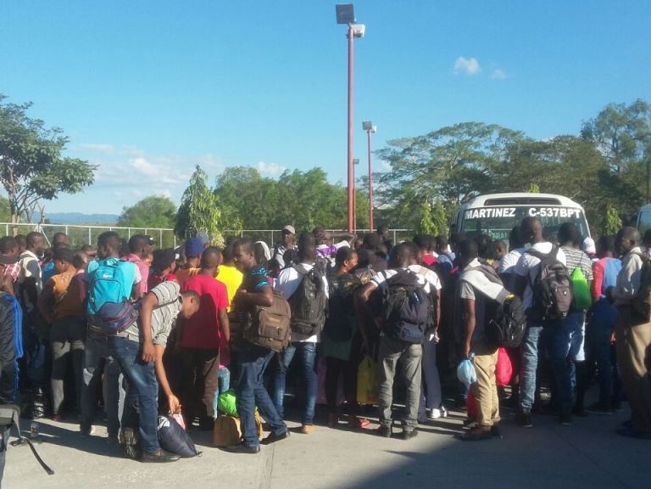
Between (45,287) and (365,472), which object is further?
(45,287)

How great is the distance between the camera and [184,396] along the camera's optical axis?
6.90m

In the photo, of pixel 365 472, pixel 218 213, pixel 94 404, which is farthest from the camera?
pixel 218 213

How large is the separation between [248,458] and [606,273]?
416 cm

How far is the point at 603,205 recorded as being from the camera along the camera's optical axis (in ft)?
159

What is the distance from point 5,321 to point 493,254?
245 inches

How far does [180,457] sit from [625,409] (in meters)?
4.87

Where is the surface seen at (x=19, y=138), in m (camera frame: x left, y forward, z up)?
(15.41, 34.34, 5.31)

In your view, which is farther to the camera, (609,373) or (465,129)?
(465,129)

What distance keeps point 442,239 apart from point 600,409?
3.18 meters

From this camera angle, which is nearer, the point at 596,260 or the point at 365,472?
the point at 365,472

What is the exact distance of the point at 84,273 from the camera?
6881mm

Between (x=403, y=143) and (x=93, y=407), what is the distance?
54.3m

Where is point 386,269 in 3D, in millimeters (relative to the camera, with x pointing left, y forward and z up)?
(-603, 6911, -249)

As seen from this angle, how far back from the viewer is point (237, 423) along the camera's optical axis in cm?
638

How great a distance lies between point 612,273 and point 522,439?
209cm

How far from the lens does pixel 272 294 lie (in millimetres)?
6227

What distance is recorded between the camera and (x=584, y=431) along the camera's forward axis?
6832 mm

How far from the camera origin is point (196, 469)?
229 inches

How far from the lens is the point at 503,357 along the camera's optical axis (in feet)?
23.1

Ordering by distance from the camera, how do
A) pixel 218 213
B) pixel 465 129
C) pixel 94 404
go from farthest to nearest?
pixel 465 129 → pixel 218 213 → pixel 94 404

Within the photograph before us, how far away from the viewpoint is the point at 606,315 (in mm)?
7368

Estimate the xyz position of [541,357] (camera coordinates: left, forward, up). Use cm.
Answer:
(-232, 750, -122)
